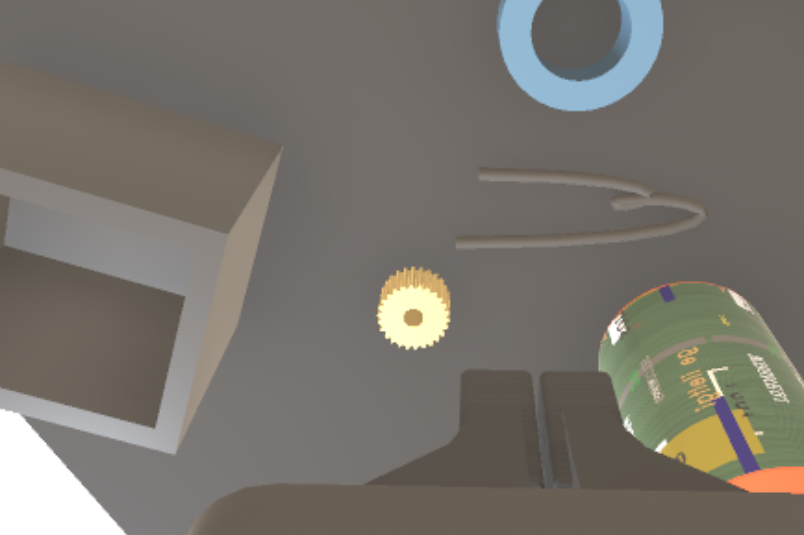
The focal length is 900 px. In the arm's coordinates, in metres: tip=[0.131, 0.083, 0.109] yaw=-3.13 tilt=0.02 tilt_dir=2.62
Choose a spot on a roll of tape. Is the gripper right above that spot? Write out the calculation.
Roll of tape: pixel (628, 41)
Spot straight below the gripper: (491, 94)
Error right in the picture: about 0.043 m
Error up in the picture: about 0.022 m
Picture right, in the arm's axes = (cos(yaw), sin(yaw)) = (cos(-3.13), sin(-3.13)) = (-1.000, -0.012)
Picture up, in the arm's axes = (-sin(yaw), cos(yaw)) = (0.012, -1.000)
Move = error right * picture right + error up * picture up = 0.043 * (-1.000, -0.012) + 0.022 * (0.012, -1.000) = (-0.043, -0.023) m
Target = tip + move = (0.131, 0.083) + (-0.043, -0.023) = (0.088, 0.060) m
Distance to move = sqrt((-0.043)^2 + (-0.023)^2) = 0.049 m
Lined up (within 0.02 m)? 0.049 >= 0.02, so no
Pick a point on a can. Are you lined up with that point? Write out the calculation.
Can: pixel (723, 393)
Spot straight below the gripper: (491, 94)
Error right in the picture: about 0.068 m
Error up in the picture: about -0.071 m
Picture right, in the arm's axes = (cos(yaw), sin(yaw)) = (cos(-3.13), sin(-3.13)) = (-1.000, -0.012)
Picture up, in the arm's axes = (-sin(yaw), cos(yaw)) = (0.012, -1.000)
Move = error right * picture right + error up * picture up = 0.068 * (-1.000, -0.012) + (-0.071) * (0.012, -1.000) = (-0.069, 0.070) m
Target = tip + move = (0.131, 0.083) + (-0.069, 0.070) = (0.062, 0.153) m
Distance to move = sqrt((-0.069)^2 + 0.070^2) = 0.098 m
Lined up (within 0.02 m)? 0.098 >= 0.02, so no
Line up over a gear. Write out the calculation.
Gear: pixel (414, 308)
Spot straight below the gripper: (491, 94)
Error right in the picture: about -0.027 m
Error up in the picture: about -0.075 m
Picture right, in the arm's axes = (cos(yaw), sin(yaw)) = (cos(-3.13), sin(-3.13)) = (-1.000, -0.012)
Picture up, in the arm's axes = (-sin(yaw), cos(yaw)) = (0.012, -1.000)
Move = error right * picture right + error up * picture up = -0.027 * (-1.000, -0.012) + (-0.075) * (0.012, -1.000) = (0.026, 0.075) m
Target = tip + move = (0.131, 0.083) + (0.026, 0.075) = (0.157, 0.158) m
Distance to move = sqrt(0.026^2 + 0.075^2) = 0.079 m
Lined up already (within 0.02 m)? 0.079 >= 0.02, so no
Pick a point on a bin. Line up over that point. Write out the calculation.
Bin: pixel (52, 274)
Spot straight below the gripper: (491, 94)
Error right in the picture: about -0.159 m
Error up in the picture: about -0.064 m
Picture right, in the arm's axes = (cos(yaw), sin(yaw)) = (cos(-3.13), sin(-3.13)) = (-1.000, -0.012)
Picture up, in the arm's axes = (-sin(yaw), cos(yaw)) = (0.012, -1.000)
Move = error right * picture right + error up * picture up = -0.159 * (-1.000, -0.012) + (-0.064) * (0.012, -1.000) = (0.158, 0.066) m
Target = tip + move = (0.131, 0.083) + (0.158, 0.066) = (0.289, 0.149) m
Distance to move = sqrt(0.158^2 + 0.066^2) = 0.171 m
Lined up already (within 0.02 m)? 0.171 >= 0.02, so no
